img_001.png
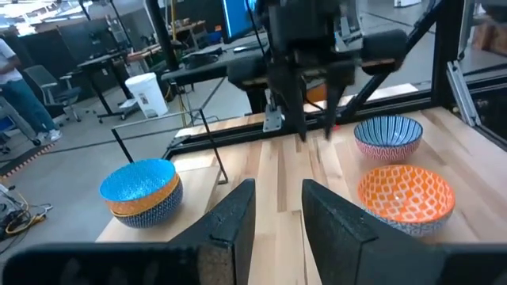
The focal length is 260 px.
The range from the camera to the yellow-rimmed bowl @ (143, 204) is 38.4 cm.
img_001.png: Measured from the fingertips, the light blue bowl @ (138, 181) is 39.4 cm away.
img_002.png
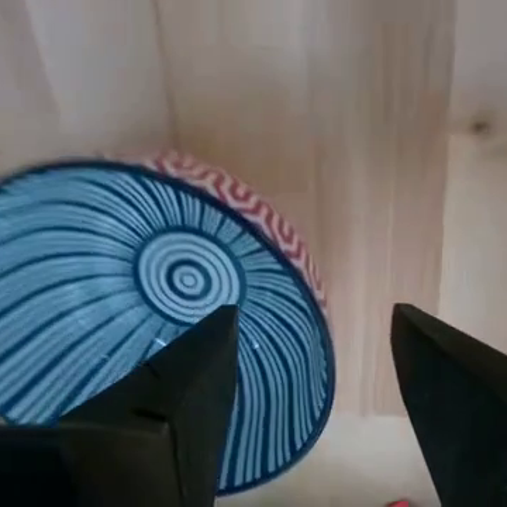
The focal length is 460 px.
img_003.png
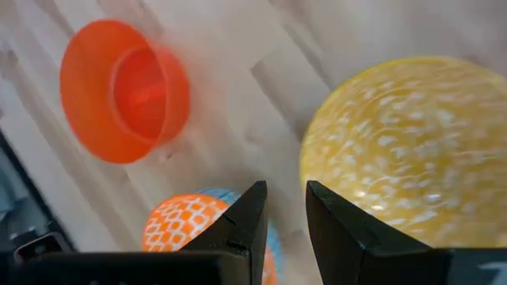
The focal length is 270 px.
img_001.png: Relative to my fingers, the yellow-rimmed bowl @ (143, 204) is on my left.
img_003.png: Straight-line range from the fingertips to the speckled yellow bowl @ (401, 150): 11.7 cm.
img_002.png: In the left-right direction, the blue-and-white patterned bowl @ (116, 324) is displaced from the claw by 7.3 cm to the left.
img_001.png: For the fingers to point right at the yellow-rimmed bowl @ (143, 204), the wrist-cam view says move down.
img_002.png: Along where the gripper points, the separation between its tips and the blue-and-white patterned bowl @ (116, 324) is 5.4 cm.
